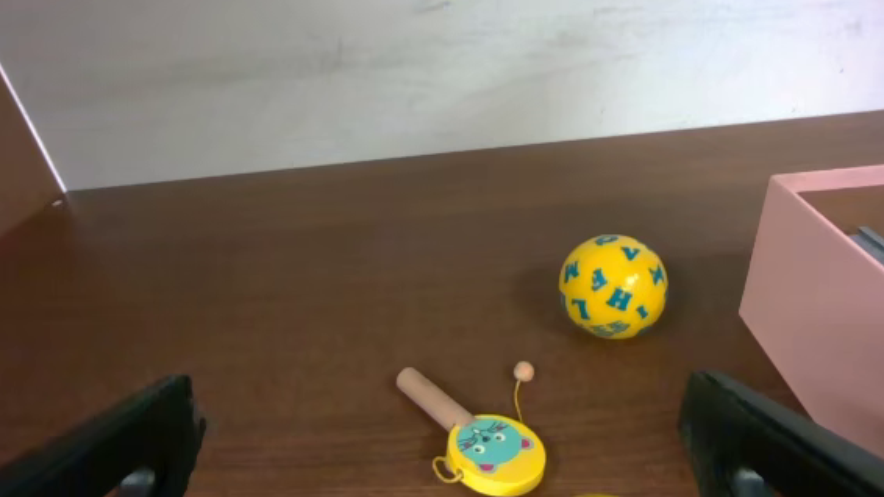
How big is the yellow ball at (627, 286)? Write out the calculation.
Real span ≈ 6.7 cm
Edges: (559, 286), (667, 286)
Span in the image = 667 - 559 = 108 px
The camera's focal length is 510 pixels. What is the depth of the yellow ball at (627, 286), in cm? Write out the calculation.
Depth = focal length · real span / span in the image = 510 · 6.7 / 108 = 31.6 cm
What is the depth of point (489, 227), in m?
0.481
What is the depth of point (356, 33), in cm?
58.2
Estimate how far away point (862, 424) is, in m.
0.238
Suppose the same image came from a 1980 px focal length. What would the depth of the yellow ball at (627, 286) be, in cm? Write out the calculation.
Depth = focal length · real span / span in the image = 1980 · 6.7 / 108 = 122.8 cm
